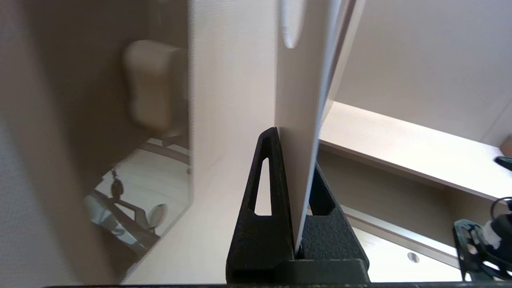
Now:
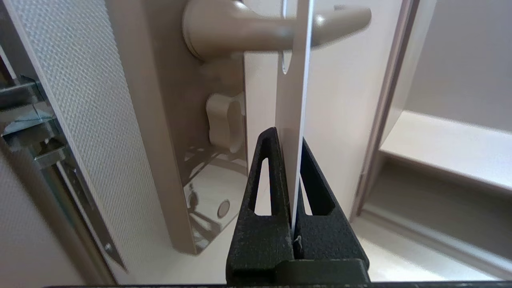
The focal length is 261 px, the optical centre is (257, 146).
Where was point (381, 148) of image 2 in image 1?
[316, 135]
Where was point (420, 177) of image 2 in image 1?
[346, 163]
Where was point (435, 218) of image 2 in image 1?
[359, 200]
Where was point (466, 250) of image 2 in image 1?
[383, 226]
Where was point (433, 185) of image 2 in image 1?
[357, 169]
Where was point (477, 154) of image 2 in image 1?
[394, 141]
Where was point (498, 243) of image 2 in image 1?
[406, 218]
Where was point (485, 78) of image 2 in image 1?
[402, 73]
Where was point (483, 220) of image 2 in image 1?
[395, 199]
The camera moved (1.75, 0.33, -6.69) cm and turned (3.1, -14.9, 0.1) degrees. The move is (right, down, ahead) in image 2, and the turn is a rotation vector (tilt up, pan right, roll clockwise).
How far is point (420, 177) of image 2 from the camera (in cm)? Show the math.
Same point in image 1: (346, 163)
Lens distortion: small
Corrected for the turn = (346, 163) rotated by (-3.1, 14.9, -0.1) degrees = (432, 180)
Disparity in x = 432 − 420 = 12 px
Pixels from centre = 432 − 257 = 175 px
Depth = (focal length × move right − pixels from centre × move ahead) ÷ disparity = (261 × 1.75 − 175 × (-6.69)) ÷ 12 = (456.75 − (-1170.75)) ÷ 12 = 1627.5 ÷ 12 = 135.6 cm
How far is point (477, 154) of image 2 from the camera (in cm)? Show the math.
Same point in image 1: (394, 141)
Lens distortion: small
Corrected for the turn = (394, 141) rotated by (-3.1, 14.9, -0.1) degrees = (497, 155)
Disparity in x = 497 − 477 = 20 px
Pixels from centre = 497 − 257 = 240 px
Depth = (focal length × move right − pixels from centre × move ahead) ÷ disparity = (261 × 1.75 − 240 × (-6.69)) ÷ 20 = (456.75 − (-1605.6)) ÷ 20 = 2062.35 ÷ 20 = 103.1 cm
